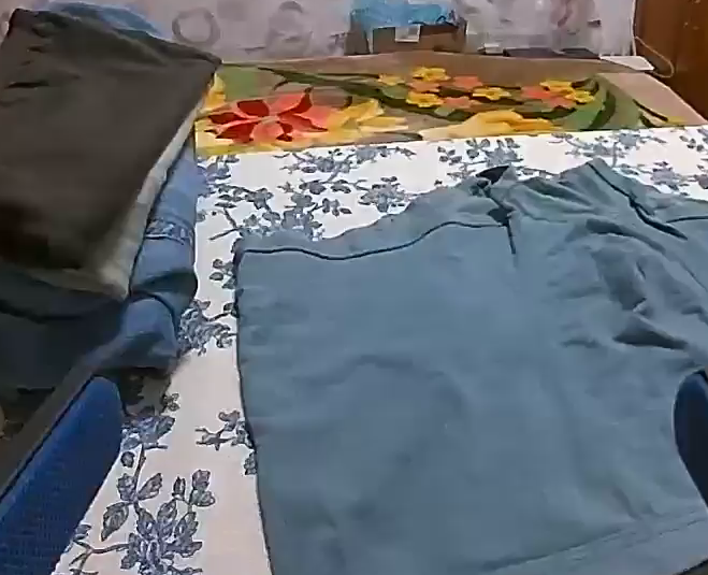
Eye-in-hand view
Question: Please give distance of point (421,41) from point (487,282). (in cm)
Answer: Looks like 163.1 cm.

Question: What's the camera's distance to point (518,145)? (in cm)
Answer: Point (518,145) sits about 50.4 cm away.

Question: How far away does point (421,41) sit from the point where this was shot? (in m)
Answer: 1.829 m from the camera.

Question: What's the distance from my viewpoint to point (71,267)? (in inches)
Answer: Estimated at 9.7 in.

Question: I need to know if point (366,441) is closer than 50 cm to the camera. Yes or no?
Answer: yes

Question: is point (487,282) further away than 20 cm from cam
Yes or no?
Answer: yes

